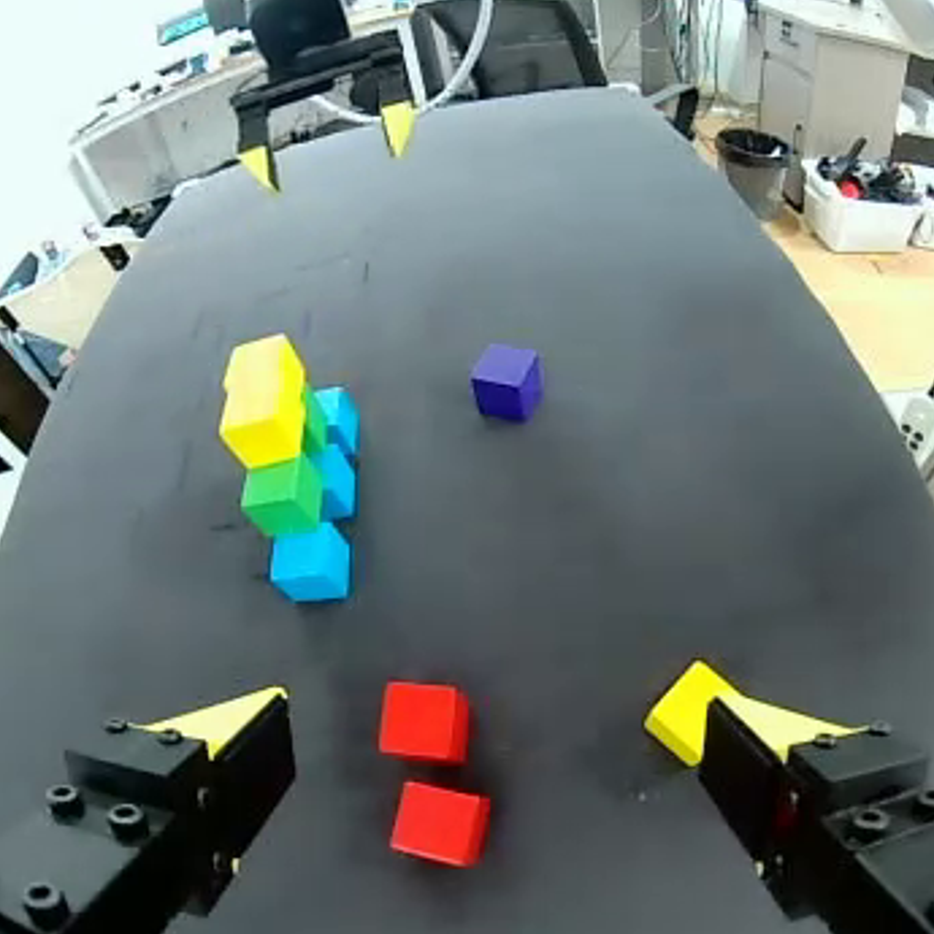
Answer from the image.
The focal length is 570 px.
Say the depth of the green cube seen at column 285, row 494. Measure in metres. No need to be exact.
I'd say 0.25 metres.

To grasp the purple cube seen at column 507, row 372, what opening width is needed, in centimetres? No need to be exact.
Something like 4 centimetres.

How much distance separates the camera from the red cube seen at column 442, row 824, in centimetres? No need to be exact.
Somewhere near 19 centimetres.

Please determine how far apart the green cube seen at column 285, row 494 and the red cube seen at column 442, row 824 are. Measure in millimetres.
About 160 millimetres.

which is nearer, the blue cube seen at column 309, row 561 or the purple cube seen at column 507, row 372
the blue cube

